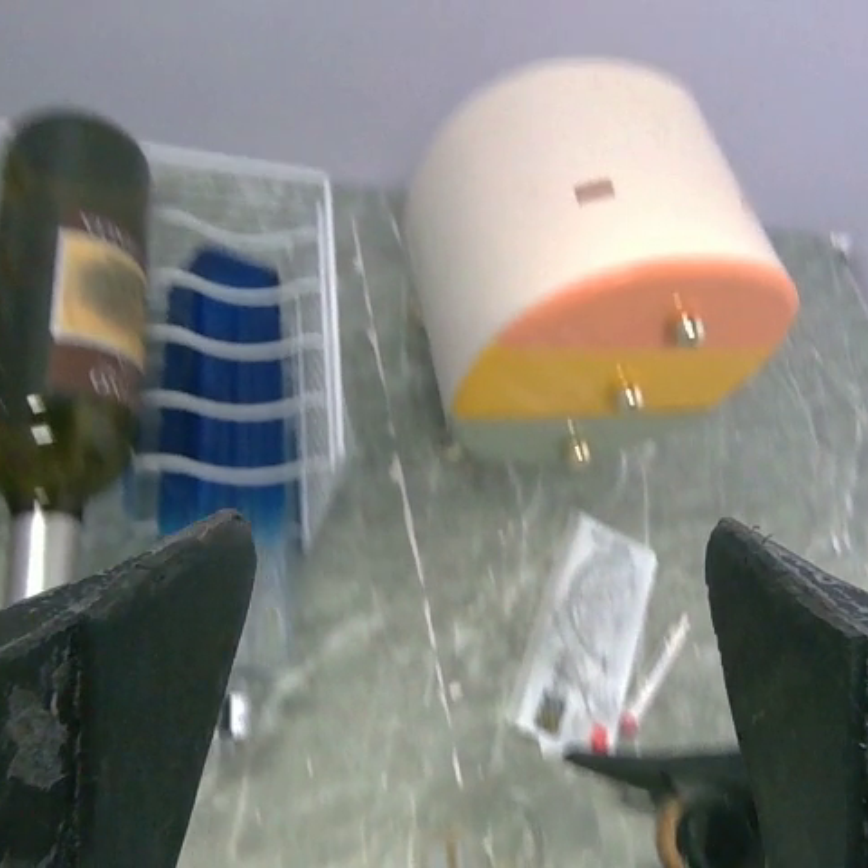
Query: In the displayed image, does the brown label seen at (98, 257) lie down or up relative to the wine bottle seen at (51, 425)?
Result: Up.
Query: Would the brown label be narrow enough for fingers opened to 1 in?
Result: Nope.
Query: In which direction, left or right, would the brown label need to slide to be horizontally centred in this wrist-camera image?
Result: Right.
